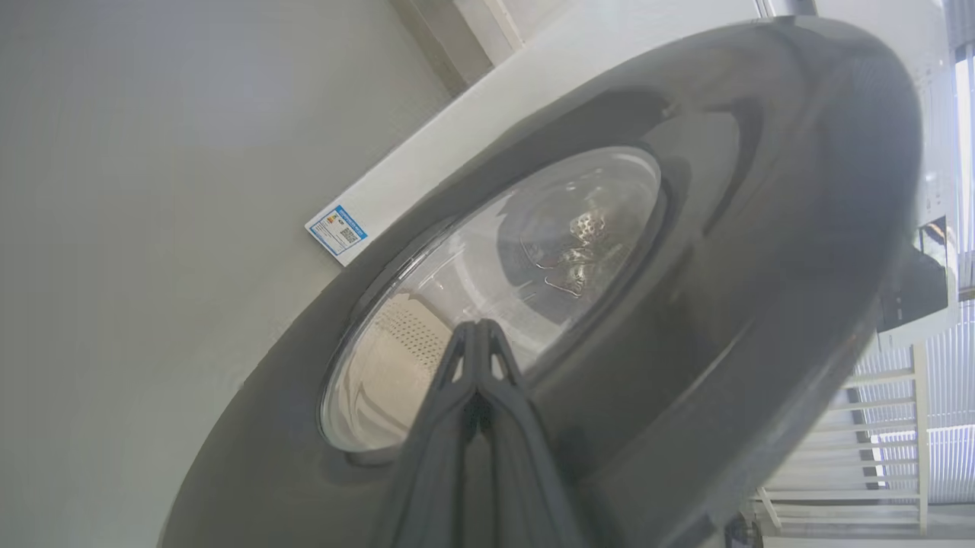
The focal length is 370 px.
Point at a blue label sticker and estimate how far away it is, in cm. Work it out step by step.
Pixel: (337, 230)
Endpoints: (324, 215), (350, 247)
Size in the image = sqrt((350 - 324)^2 + (247 - 215)^2) = 41 px
True size: about 6.3 cm
Depth = focal length * true size / size in the image = 370 * 6.3 / 41 = 56.9 cm
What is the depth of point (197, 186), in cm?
55.4
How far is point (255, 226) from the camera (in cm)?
60.1
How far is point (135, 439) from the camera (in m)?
0.409
